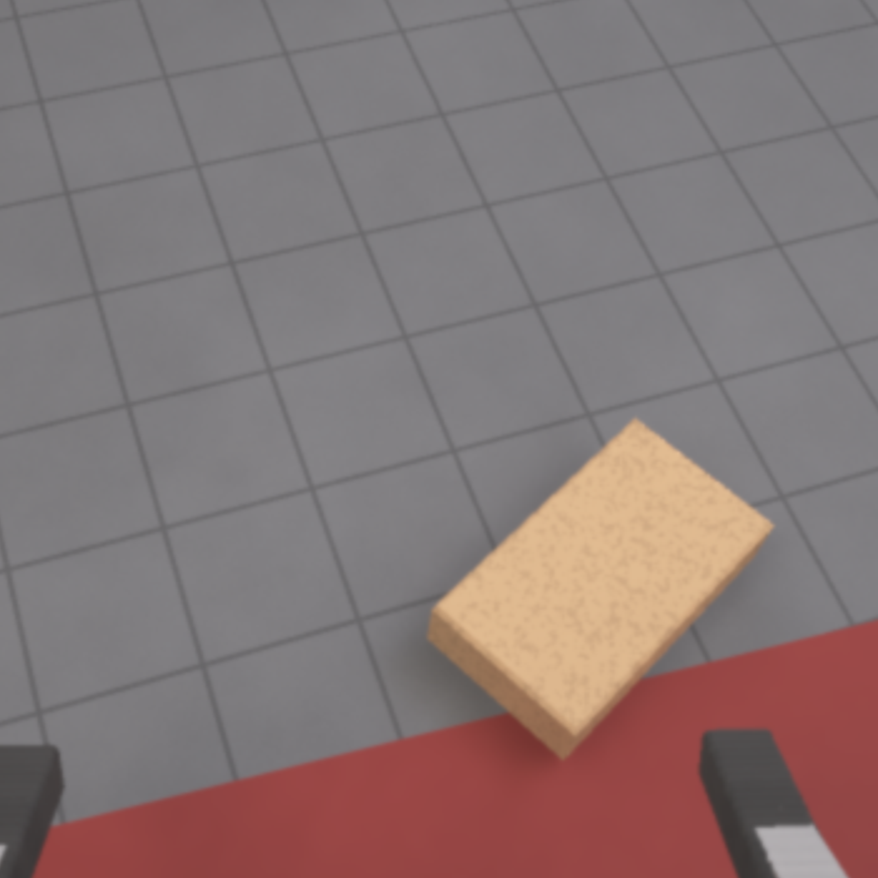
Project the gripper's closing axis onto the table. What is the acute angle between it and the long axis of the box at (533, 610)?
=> 45°
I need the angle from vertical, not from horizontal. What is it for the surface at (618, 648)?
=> 90°
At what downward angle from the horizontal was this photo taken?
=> 57°
